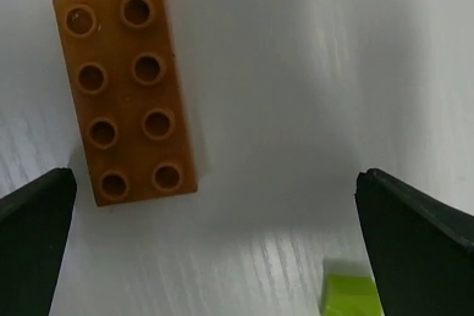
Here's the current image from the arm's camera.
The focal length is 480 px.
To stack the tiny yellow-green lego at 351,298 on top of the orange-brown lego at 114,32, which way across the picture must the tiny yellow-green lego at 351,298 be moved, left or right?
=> left
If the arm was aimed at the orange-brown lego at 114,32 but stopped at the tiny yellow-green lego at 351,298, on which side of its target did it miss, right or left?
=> right
